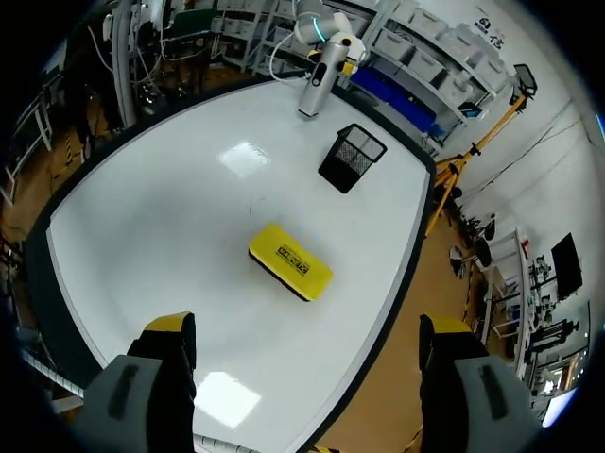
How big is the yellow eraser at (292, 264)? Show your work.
Physical span ≈ 10.8 cm
Endpoints: (257, 234), (323, 290)
Apparent span = √((323 - 257)² + (290 - 234)²) = 87 px
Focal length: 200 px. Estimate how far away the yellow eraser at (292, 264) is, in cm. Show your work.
Depth = focal length · physical span / apparent span = 200 · 10.8 / 87 = 24.8 cm
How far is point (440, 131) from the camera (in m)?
1.461
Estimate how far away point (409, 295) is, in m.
1.269
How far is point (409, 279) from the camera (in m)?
0.338
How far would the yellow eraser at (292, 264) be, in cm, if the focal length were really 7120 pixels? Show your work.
Depth = focal length · physical span / apparent span = 7120 · 10.8 / 87 = 883.9 cm
